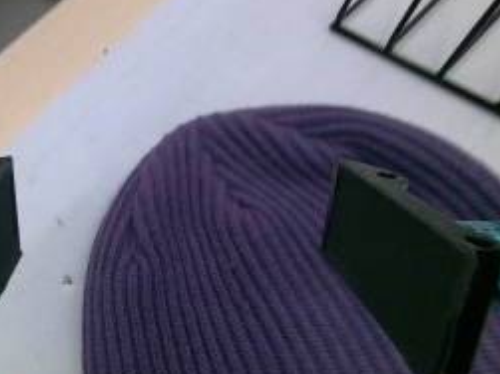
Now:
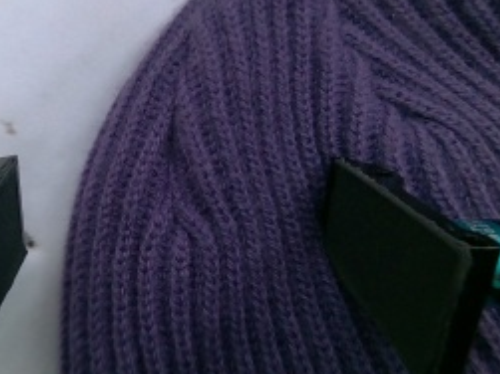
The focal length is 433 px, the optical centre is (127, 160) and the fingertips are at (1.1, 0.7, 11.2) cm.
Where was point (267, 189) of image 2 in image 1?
[175, 243]
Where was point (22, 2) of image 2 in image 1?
[66, 157]
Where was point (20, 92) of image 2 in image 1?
[66, 203]
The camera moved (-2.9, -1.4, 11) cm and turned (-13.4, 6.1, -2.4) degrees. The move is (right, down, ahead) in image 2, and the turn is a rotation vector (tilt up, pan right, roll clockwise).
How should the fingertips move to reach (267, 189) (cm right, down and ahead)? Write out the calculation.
In image 1: (175, 243)
Lens distortion: small
Without the rotation = (175, 243) rotated by (13.4, -6.1, 2.4) degrees = (127, 141)
Disparity in x = 127 − 267 = -140 px
Pixels from centre = 127 − 127 = 0 px
Depth = (focal length × move right − pixels from centre × move ahead) / disparity = (433 × (-2.9) − 0 × 11) / (-140) = (-1255.7 − 0) / (-140) = -1255.7 / (-140) = 9.0 cm
Right of the camera = (x − centre x) × depth / focal length = (267 − 127) × 9.0 / 433 = 2.9 cm
Down from the camera = (y − centre y) × depth / focal length = (189 − 160) × 9.0 / 433 = 0.6 cm
Offset = (right, down, depth) − fingertips = (2.9, 0.6, 9.0) − (1.1, 0.7, 11.2) = (1.8, -0.1, -2.2) cm
Between the fingers? yes
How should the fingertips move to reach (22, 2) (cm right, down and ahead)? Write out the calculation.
In image 1: (66, 157)
Lens distortion: small
Without the rotation = (66, 157) rotated by (13.4, -6.1, 2.4) degrees = (18, 49)
Disparity in y = 49 − 2 = 47 px
Pixels from centre = 49 − 160 = -111 px
Depth = (focal length × move down − pixels from centre × move ahead) / disparity = (433 × (-1.4) − (-111) × 11) / 47 = (-606.2 − (-1221)) / 47 = 614.8 / 47 = 13.1 cm
Right of the camera = (x − centre x) × depth / focal length = (22 − 127) × 13.1 / 433 = -3.2 cm
Down from the camera = (y − centre y) × depth / focal length = (2 − 160) × 13.1 / 433 = -4.8 cm
Offset = (right, down, depth) − fingertips = (-3.2, -4.8, 13.1) − (1.1, 0.7, 11.2) = (-4.3, -5.5, 1.9) cm
Between the fingers? no
